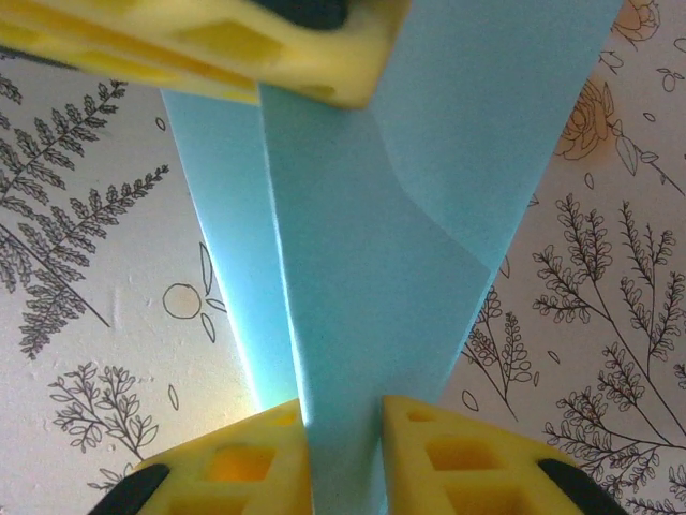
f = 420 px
(1) From the camera's point of view, which is nearer: the spot at pixel (87, 259) or the spot at pixel (583, 318)?
Solution: Should be the spot at pixel (87, 259).
(2) What's the range from the camera to the spot at pixel (402, 330)? A rough figure will do.
Solution: Approximately 103 millimeters.
(3) Distance between the spot at pixel (579, 194) and the spot at pixel (402, 330) please
A rough figure will do.
Solution: About 65 millimeters, straight-line.
(4) Compute the norm of the vector from the spot at pixel (583, 318) to the spot at pixel (89, 310). A rough figure will do.
Solution: About 126 millimeters.
(5) Depth of the spot at pixel (554, 227) from the viewer? A rough figure will do.
Solution: Around 116 millimeters.
(6) Verify: the spot at pixel (670, 244) has smaller depth from the camera than the spot at pixel (89, 310).
Solution: no
